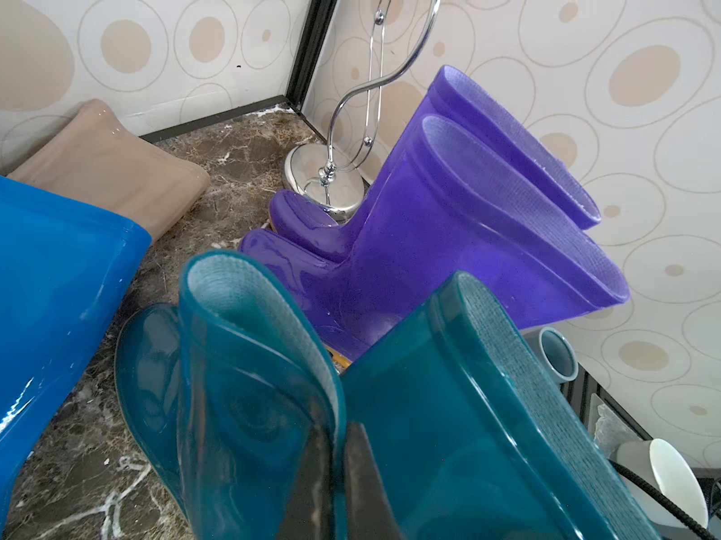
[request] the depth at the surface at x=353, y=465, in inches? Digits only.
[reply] 3.0
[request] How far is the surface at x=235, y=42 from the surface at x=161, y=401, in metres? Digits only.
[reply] 0.481
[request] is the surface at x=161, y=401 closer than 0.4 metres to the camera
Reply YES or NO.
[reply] YES.
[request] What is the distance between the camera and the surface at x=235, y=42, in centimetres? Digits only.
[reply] 45.0
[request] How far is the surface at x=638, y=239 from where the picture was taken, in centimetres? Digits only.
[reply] 46.9
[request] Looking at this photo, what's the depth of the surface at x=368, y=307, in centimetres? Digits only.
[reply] 28.6
